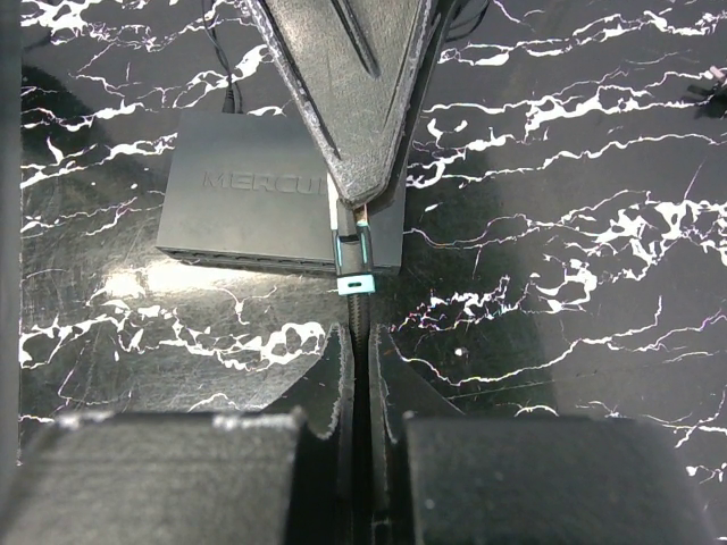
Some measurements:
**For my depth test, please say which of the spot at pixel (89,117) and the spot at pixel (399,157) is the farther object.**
The spot at pixel (89,117)

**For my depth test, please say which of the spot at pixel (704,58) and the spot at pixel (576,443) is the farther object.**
The spot at pixel (704,58)

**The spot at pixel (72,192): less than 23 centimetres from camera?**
No

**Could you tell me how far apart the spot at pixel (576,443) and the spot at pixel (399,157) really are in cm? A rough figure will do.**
~12 centimetres

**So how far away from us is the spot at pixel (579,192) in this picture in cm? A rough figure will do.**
~32 centimetres

